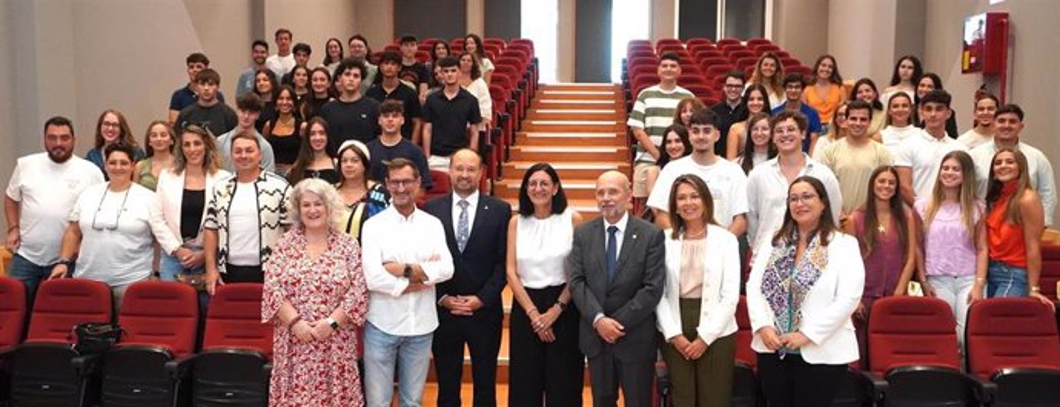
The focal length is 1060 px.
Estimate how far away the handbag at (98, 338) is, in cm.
508.2
